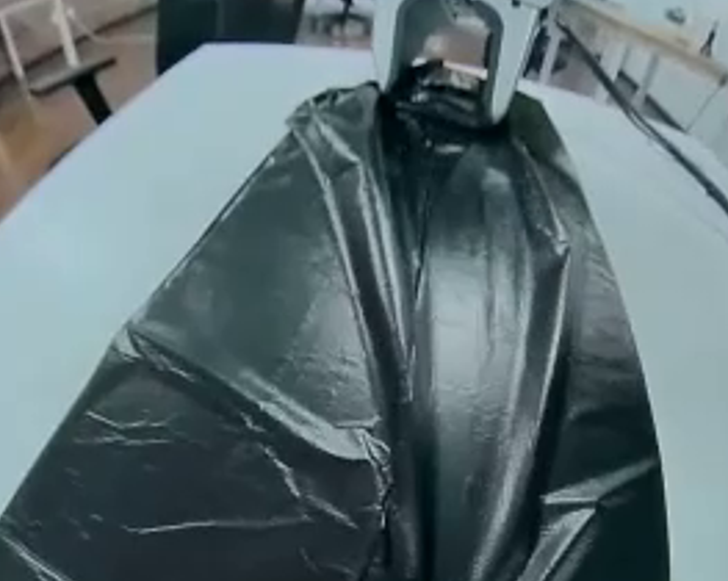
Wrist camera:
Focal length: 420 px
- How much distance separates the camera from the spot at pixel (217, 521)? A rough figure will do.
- 4 inches
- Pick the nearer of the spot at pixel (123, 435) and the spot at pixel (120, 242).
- the spot at pixel (123, 435)
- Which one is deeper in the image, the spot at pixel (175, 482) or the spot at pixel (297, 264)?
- the spot at pixel (297, 264)
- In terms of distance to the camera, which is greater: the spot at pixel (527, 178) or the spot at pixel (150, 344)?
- the spot at pixel (527, 178)
